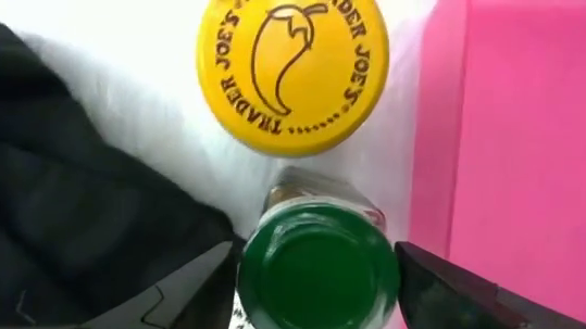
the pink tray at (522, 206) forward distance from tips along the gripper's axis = 103 millimetres
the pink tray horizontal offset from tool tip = 133 millimetres to the right
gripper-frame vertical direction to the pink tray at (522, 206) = down
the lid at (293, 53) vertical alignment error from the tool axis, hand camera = 59 millimetres up
